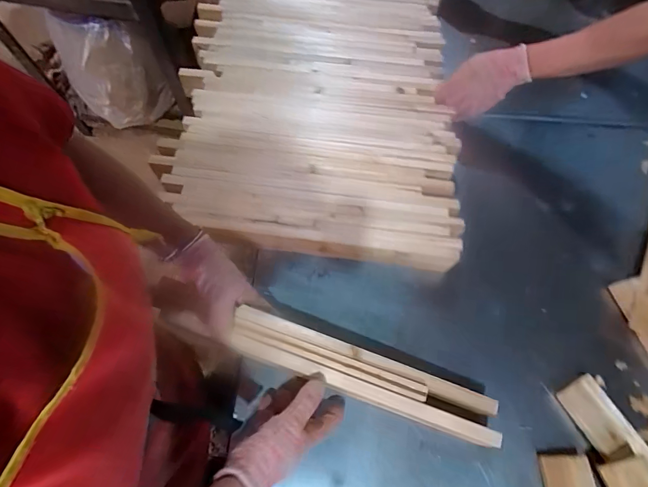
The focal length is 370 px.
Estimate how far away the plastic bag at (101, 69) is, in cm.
132.1
